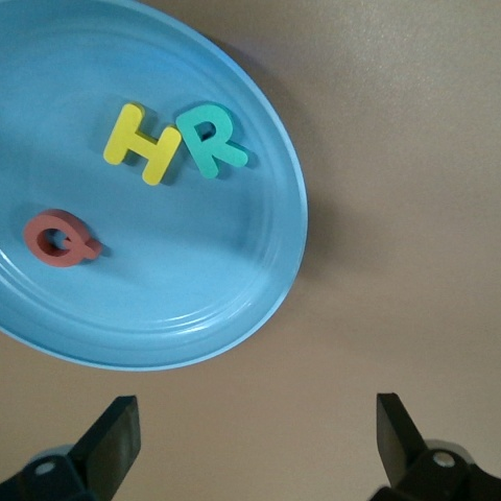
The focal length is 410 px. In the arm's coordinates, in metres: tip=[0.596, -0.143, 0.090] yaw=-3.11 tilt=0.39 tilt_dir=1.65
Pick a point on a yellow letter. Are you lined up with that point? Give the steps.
Yellow letter: at (126, 138)
Spot straight below the gripper: (261, 294)
Gap right in the picture ~ -0.061 m
Gap up in the picture ~ 0.087 m
Picture right, in the arm's axes = (cos(yaw), sin(yaw)) = (cos(-3.11), sin(-3.11)) = (-1.000, -0.032)
Picture up, in the arm's axes = (-sin(yaw), cos(yaw)) = (0.032, -1.000)
Move = gap right * picture right + gap up * picture up = -0.061 * (-1.000, -0.032) + 0.087 * (0.032, -1.000) = (0.064, -0.085) m
Target = tip + move = (0.596, -0.143) + (0.064, -0.085) = (0.660, -0.228) m
Distance to move = sqrt(0.064**2 + (-0.085)**2) = 0.106 m
Lined up (within 0.02 m)? 0.106 >= 0.02, so no
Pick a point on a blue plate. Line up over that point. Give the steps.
Blue plate: at (197, 263)
Spot straight below the gripper: (261, 294)
Gap right in the picture ~ -0.037 m
Gap up in the picture ~ 0.013 m
Picture right, in the arm's axes = (cos(yaw), sin(yaw)) = (cos(-3.11), sin(-3.11)) = (-1.000, -0.032)
Picture up, in the arm's axes = (-sin(yaw), cos(yaw)) = (0.032, -1.000)
Move = gap right * picture right + gap up * picture up = -0.037 * (-1.000, -0.032) + 0.013 * (0.032, -1.000) = (0.037, -0.012) m
Target = tip + move = (0.596, -0.143) + (0.037, -0.012) = (0.633, -0.155) m
Distance to move = sqrt(0.037**2 + (-0.012)**2) = 0.039 m
Lined up before moving (within 0.02 m)? 0.039 >= 0.02, so no
